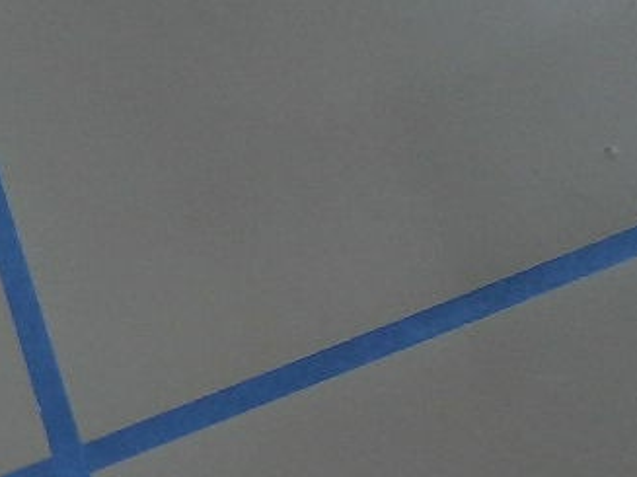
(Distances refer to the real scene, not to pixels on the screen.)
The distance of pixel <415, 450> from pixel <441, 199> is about 8.7 cm.
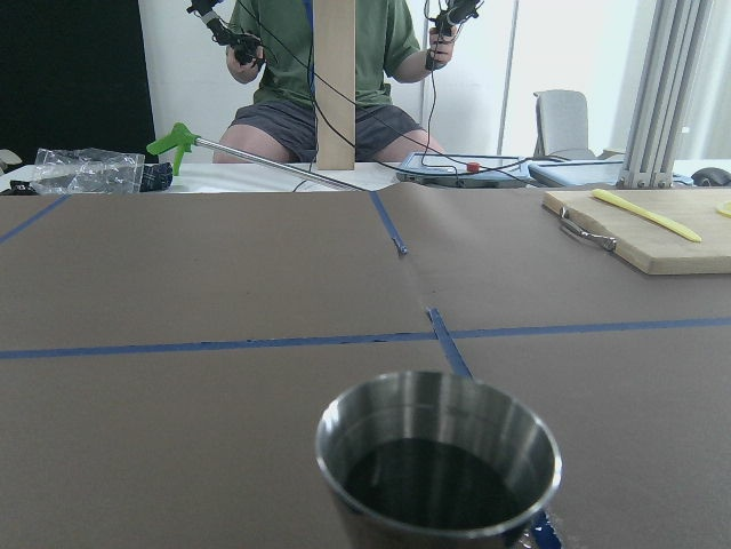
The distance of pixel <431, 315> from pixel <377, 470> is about 28.3 cm.
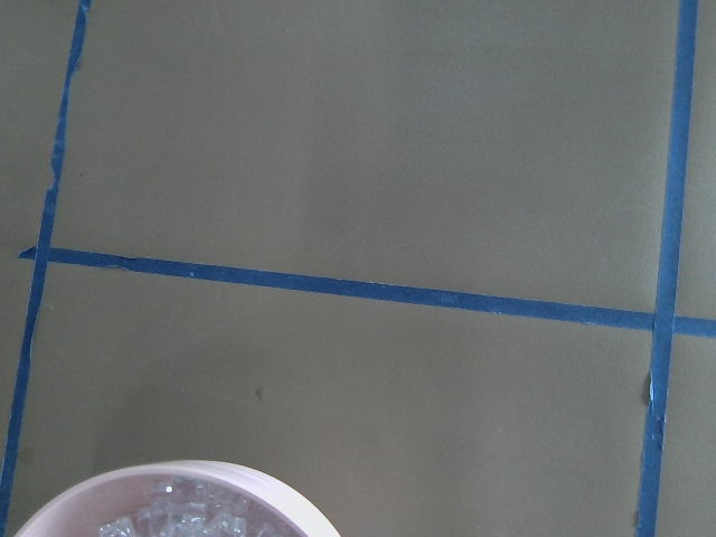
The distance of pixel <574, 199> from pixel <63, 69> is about 36.0 cm.
